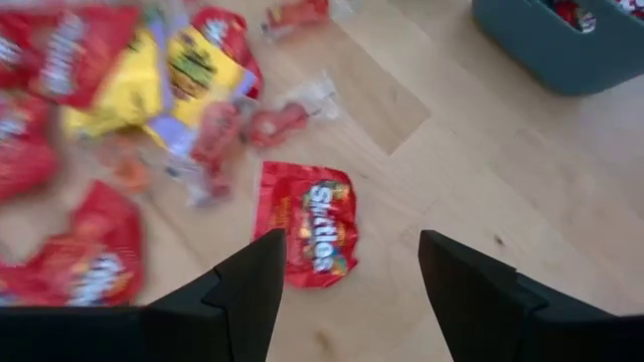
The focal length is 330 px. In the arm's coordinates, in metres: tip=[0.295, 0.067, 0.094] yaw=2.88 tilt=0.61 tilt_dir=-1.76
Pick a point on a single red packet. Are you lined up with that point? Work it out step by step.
Single red packet: pixel (309, 236)
Going straight down, the gripper lands at: (347, 250)
Offset right in the picture ≈ -0.023 m
Offset up in the picture ≈ 0.008 m
Picture right, in the arm's axes = (cos(yaw), sin(yaw)) = (cos(2.88), sin(2.88)) = (-0.966, 0.259)
Picture up, in the arm's axes = (-sin(yaw), cos(yaw)) = (-0.259, -0.966)
Move = offset right × picture right + offset up × picture up = -0.023 × (-0.966, 0.259) + 0.008 × (-0.259, -0.966) = (0.020, -0.014) m
Goal = tip + move = (0.295, 0.067) + (0.020, -0.014) = (0.315, 0.053) m
Distance to move = √(0.020² + (-0.014)²) = 0.024 m
Lined up (within 0.02 m)? 0.024 ≥ 0.02, so no
